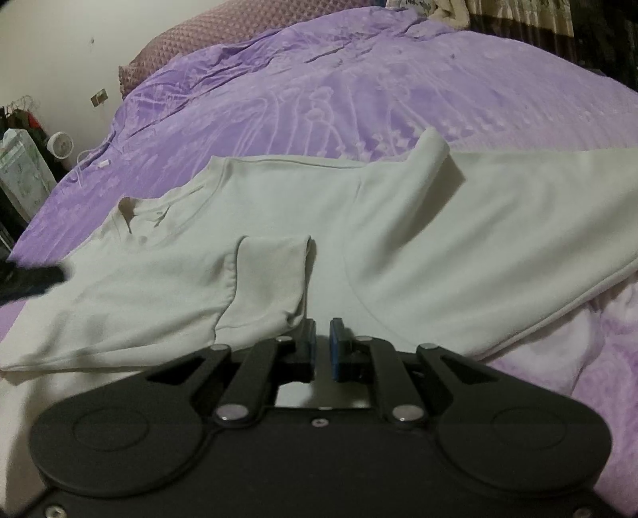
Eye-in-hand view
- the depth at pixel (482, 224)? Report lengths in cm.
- Approximately 16.6 cm.
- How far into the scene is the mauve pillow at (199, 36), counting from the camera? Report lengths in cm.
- Approximately 125.5 cm.
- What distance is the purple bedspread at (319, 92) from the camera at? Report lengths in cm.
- Approximately 46.7 cm.
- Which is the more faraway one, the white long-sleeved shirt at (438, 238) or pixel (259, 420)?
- The white long-sleeved shirt at (438, 238).
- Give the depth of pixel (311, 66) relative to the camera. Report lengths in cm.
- Approximately 77.6 cm.
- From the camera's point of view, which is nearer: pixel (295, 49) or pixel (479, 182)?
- Pixel (479, 182).
